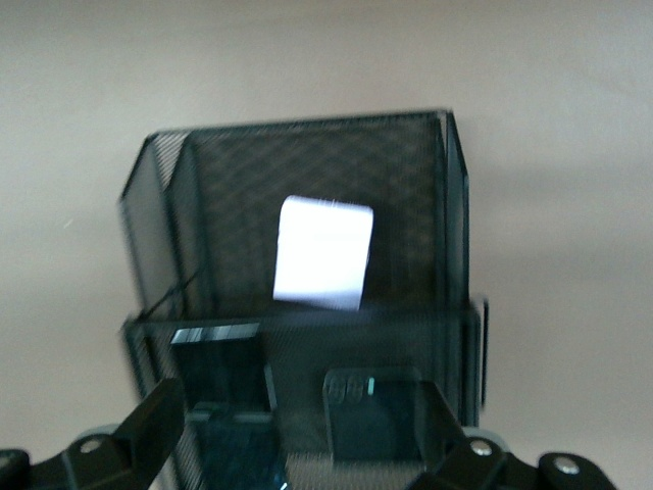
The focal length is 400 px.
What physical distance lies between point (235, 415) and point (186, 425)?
0.042 m

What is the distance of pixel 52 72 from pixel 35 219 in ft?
0.511

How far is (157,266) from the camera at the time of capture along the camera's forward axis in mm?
323

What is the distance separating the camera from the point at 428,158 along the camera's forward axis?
0.379 m

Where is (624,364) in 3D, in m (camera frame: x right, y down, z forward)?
(0.315, 0.126, 0.416)

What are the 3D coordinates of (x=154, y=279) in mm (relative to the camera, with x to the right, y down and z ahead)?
(-141, 27, 318)

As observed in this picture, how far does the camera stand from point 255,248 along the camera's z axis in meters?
0.414

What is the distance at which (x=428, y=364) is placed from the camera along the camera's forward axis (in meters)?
0.291

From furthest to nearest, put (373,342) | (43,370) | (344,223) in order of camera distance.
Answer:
(43,370)
(344,223)
(373,342)

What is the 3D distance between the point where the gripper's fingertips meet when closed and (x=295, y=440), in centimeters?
18.0

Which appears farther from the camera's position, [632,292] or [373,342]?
[632,292]

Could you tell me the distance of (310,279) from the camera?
0.345 m

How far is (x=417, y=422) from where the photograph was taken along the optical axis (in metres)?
0.142

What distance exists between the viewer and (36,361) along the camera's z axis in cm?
47.1

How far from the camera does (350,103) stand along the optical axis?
1.223 ft

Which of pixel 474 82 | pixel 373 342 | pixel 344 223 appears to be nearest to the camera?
pixel 373 342

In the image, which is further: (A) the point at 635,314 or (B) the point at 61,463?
(A) the point at 635,314

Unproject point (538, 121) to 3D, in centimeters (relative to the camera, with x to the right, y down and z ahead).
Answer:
(19.5, -11.6, 36.5)

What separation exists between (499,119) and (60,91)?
43.0 cm

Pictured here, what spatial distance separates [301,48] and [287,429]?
334 millimetres

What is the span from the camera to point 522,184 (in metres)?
0.379

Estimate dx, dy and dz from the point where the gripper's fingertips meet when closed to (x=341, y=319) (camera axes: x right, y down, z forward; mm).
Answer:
(19, -8, 117)

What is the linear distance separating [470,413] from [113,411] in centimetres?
42.3

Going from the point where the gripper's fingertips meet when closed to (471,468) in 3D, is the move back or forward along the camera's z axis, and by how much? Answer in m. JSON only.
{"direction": "back", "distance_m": 0.067}

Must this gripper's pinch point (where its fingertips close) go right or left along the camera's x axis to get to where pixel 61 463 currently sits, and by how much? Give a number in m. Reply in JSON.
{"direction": "left", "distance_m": 0.058}

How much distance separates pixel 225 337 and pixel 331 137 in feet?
0.686

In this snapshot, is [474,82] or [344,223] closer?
[344,223]
